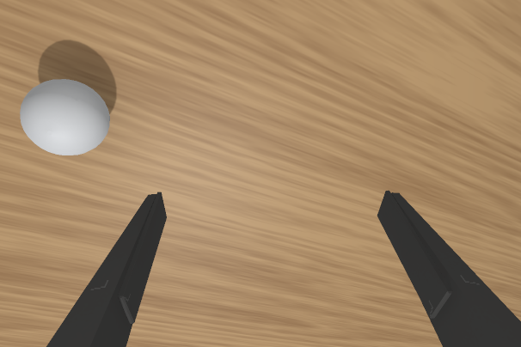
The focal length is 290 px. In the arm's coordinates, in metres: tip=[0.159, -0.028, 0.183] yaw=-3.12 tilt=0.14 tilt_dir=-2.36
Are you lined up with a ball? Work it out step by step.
Ball: pixel (64, 117)
Where the gripper would land: (238, 87)
Offset right in the picture ≈ -0.121 m
Offset up in the picture ≈ -0.003 m
Picture right, in the arm's axes = (cos(yaw), sin(yaw)) = (cos(-3.12), sin(-3.12)) = (-1.000, -0.022)
Picture up, in the arm's axes = (-sin(yaw), cos(yaw)) = (0.022, -1.000)
Move = offset right × picture right + offset up × picture up = -0.121 × (-1.000, -0.022) + (-0.003) × (0.022, -1.000) = (0.121, 0.006) m
Target = tip + move = (0.159, -0.028) + (0.121, 0.006) = (0.280, -0.022) m
Length of the move = √(0.121² + 0.006²) = 0.121 m
Lined up (within 0.02 m)? 0.121 ≥ 0.02, so no
